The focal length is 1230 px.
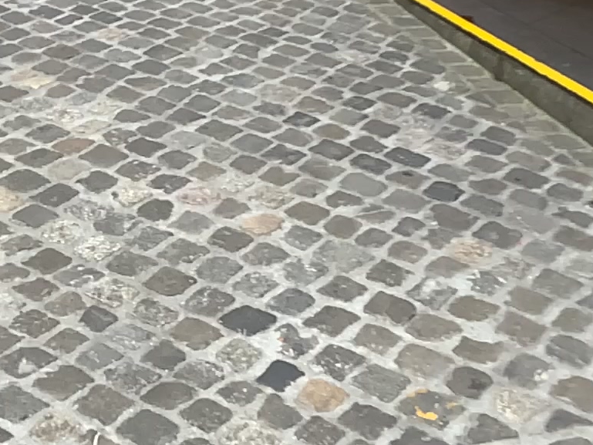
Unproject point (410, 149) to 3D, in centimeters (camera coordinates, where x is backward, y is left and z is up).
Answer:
(-329, -30, 20)

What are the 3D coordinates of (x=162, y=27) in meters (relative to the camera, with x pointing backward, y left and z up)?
(-3.93, 0.43, 0.63)

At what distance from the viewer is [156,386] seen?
230cm

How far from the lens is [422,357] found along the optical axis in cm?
246

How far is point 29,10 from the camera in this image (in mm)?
3964

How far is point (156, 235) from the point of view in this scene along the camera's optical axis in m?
2.80

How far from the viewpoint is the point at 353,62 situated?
378 centimetres

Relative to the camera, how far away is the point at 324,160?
3191 mm

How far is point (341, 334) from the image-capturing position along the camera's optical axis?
2.51m

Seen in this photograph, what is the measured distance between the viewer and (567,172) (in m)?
3.24

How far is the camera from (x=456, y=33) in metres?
4.01
